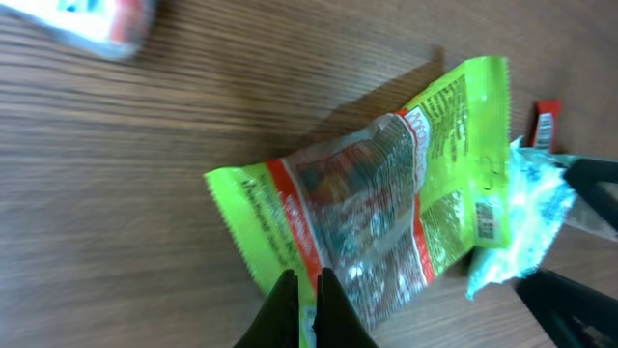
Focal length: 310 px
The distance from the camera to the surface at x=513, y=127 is 26 cm.
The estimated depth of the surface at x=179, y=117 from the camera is 13 cm.
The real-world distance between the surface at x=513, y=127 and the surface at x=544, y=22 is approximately 8 cm.
